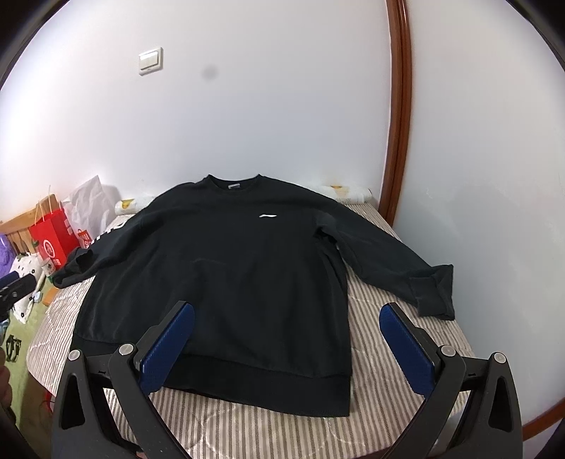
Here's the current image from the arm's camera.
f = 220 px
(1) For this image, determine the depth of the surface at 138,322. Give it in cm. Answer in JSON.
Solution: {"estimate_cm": 28.6}
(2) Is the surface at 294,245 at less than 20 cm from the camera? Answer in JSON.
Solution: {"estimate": false}
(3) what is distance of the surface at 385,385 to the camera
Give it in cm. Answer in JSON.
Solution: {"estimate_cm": 22.6}
